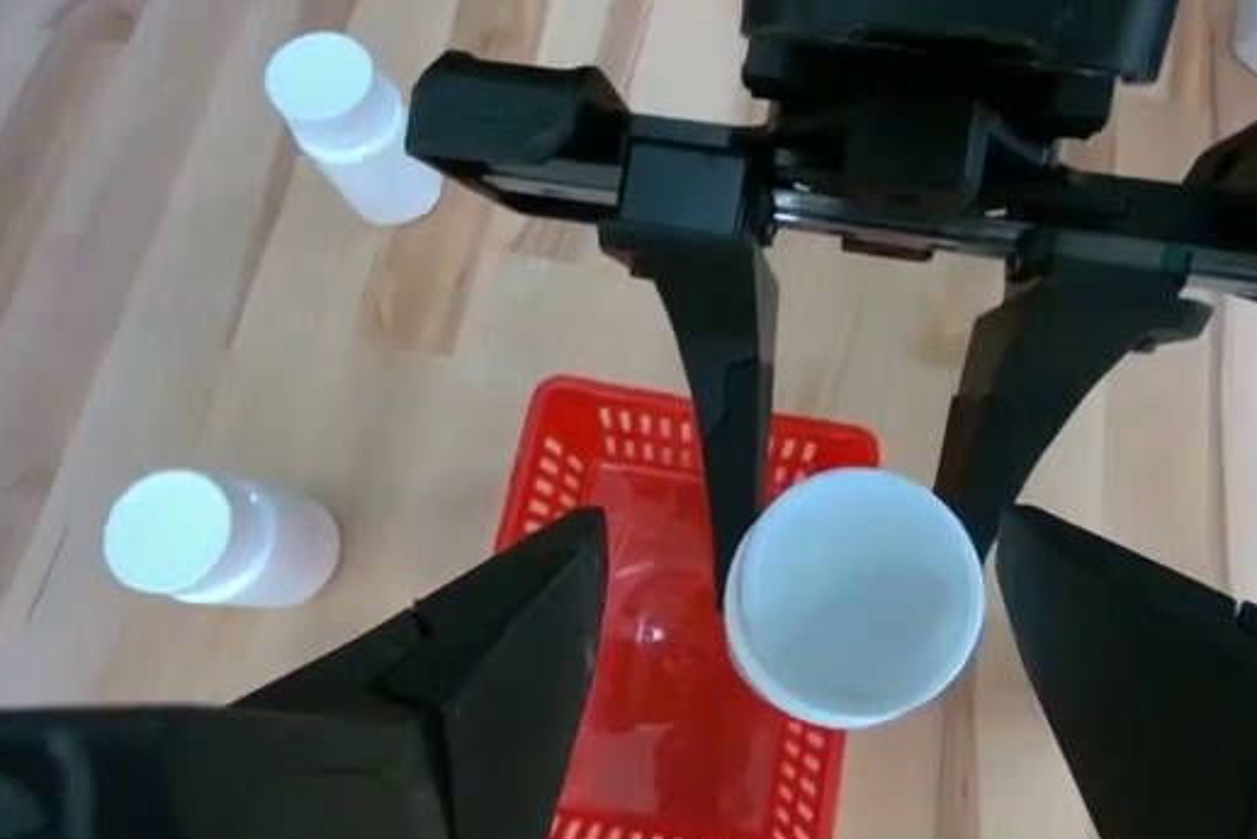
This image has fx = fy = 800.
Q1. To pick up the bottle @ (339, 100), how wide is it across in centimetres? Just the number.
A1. 4

